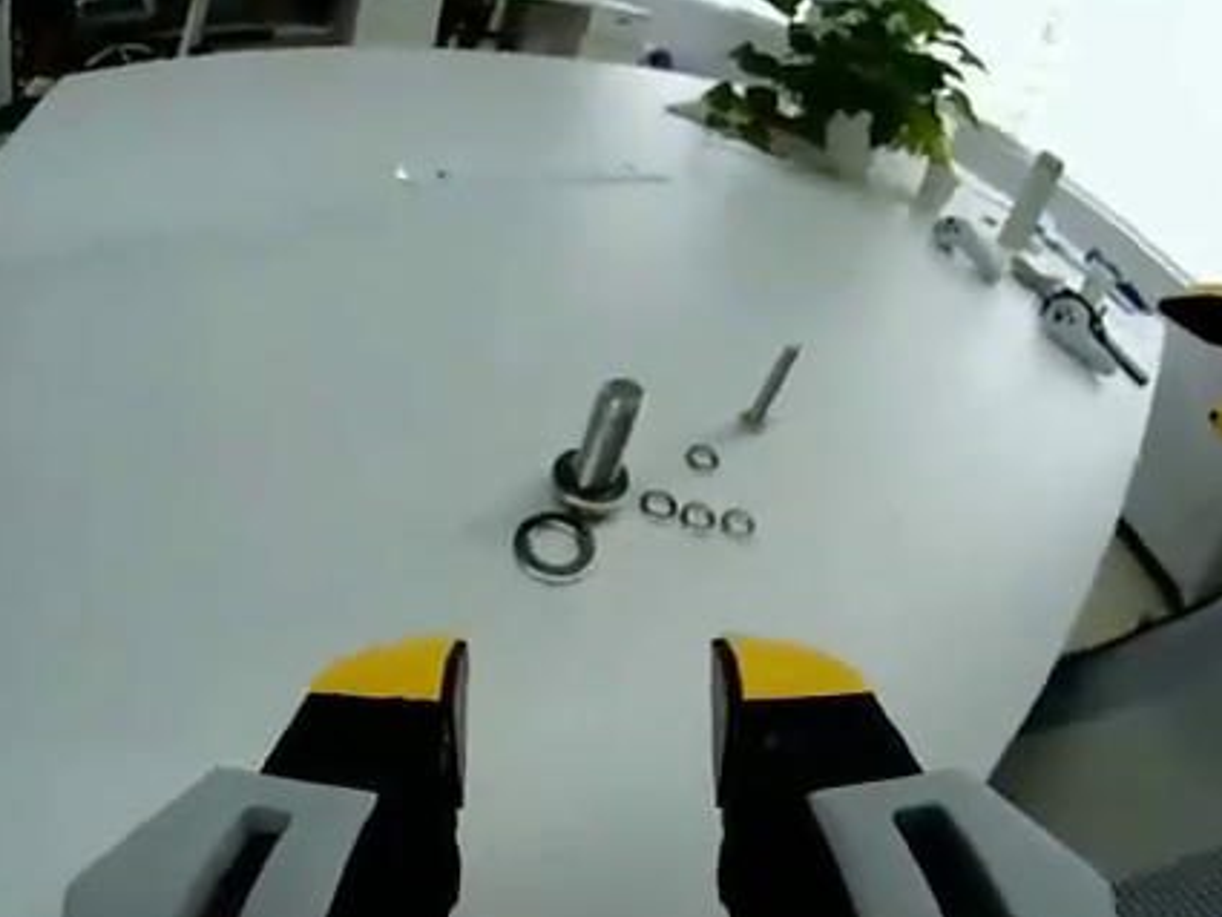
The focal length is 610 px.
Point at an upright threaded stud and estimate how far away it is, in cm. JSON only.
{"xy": [605, 438], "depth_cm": 24.4}
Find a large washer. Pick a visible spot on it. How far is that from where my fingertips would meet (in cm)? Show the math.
Where the fingertips would meet: at (568, 609), depth ≈ 12.4 cm
Large washer: at (550, 544), depth ≈ 25.2 cm
Ahead = object depth - fingertip depth = 25.2 - 12.4 = 12.8 cm
Right of the fingertips ≈ -1.0 cm
Down from the fingertips ≈ 2.2 cm
Total distance = √(ahead² + right² + down²) = √(12.8² + (-1.0)² + 2.2²) = 13.0 cm
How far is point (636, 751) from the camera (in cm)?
18.9
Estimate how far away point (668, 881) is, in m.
0.15
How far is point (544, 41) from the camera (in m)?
3.21
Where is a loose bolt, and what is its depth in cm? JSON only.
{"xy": [769, 389], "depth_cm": 32.5}
